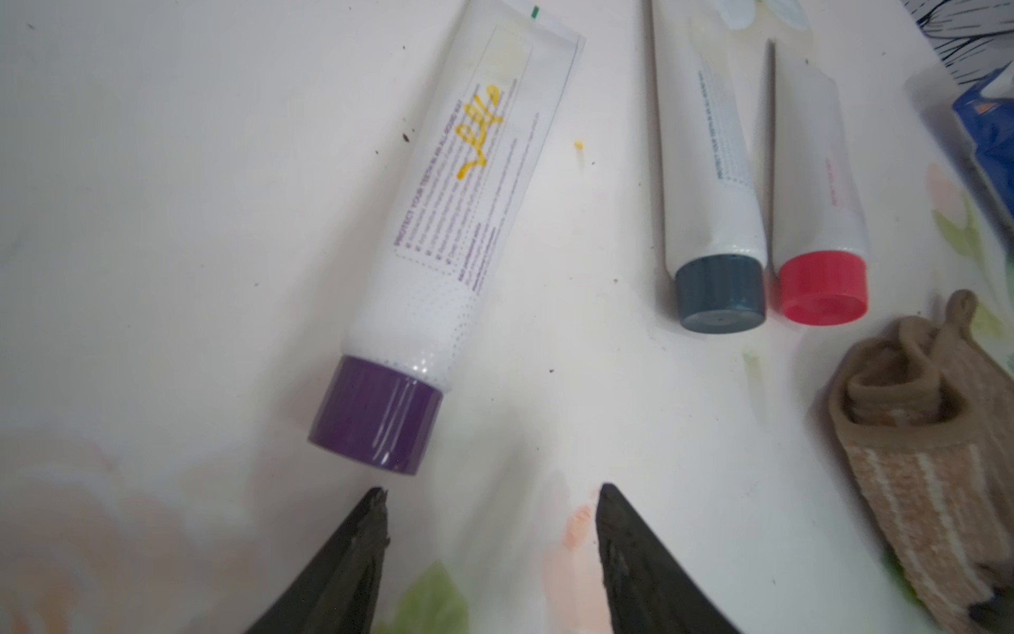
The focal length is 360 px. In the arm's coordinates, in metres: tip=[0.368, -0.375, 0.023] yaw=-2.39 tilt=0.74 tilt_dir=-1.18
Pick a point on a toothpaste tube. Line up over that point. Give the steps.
Toothpaste tube: pixel (461, 218)
Where the gripper would land: (488, 498)
Error right in the picture: about -0.014 m
Error up in the picture: about 0.075 m
Picture right, in the arm's axes = (cos(yaw), sin(yaw)) = (cos(-2.39), sin(-2.39)) = (-0.731, -0.683)
Picture up, in the arm's axes = (-sin(yaw), cos(yaw)) = (0.683, -0.731)
Move = error right * picture right + error up * picture up = -0.014 * (-0.731, -0.683) + 0.075 * (0.683, -0.731) = (0.061, -0.045) m
Goal = tip + move = (0.368, -0.375) + (0.061, -0.045) = (0.429, -0.420) m
Length of the move = sqrt(0.061^2 + (-0.045)^2) = 0.076 m
Lined up already (within 0.02 m)? 0.076 >= 0.02, so no
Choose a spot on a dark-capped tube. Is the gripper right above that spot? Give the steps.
Dark-capped tube: pixel (708, 165)
Where the gripper would land: (488, 498)
Error right in the picture: about 0.079 m
Error up in the picture: about 0.107 m
Picture right, in the arm's axes = (cos(yaw), sin(yaw)) = (cos(-2.39), sin(-2.39)) = (-0.731, -0.683)
Picture up, in the arm's axes = (-sin(yaw), cos(yaw)) = (0.683, -0.731)
Move = error right * picture right + error up * picture up = 0.079 * (-0.731, -0.683) + 0.107 * (0.683, -0.731) = (0.015, -0.132) m
Goal = tip + move = (0.368, -0.375) + (0.015, -0.132) = (0.383, -0.507) m
Length of the move = sqrt(0.015^2 + (-0.132)^2) = 0.133 m
Lined up (within 0.02 m)? 0.133 >= 0.02, so no
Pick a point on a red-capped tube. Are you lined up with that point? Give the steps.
Red-capped tube: pixel (817, 165)
Where the gripper would land: (488, 498)
Error right in the picture: about 0.151 m
Error up in the picture: about 0.124 m
Picture right, in the arm's axes = (cos(yaw), sin(yaw)) = (cos(-2.39), sin(-2.39)) = (-0.731, -0.683)
Picture up, in the arm's axes = (-sin(yaw), cos(yaw)) = (0.683, -0.731)
Move = error right * picture right + error up * picture up = 0.151 * (-0.731, -0.683) + 0.124 * (0.683, -0.731) = (-0.026, -0.194) m
Goal = tip + move = (0.368, -0.375) + (-0.026, -0.194) = (0.342, -0.569) m
Length of the move = sqrt((-0.026)^2 + (-0.194)^2) = 0.196 m
Lined up (within 0.02 m)? 0.196 >= 0.02, so no
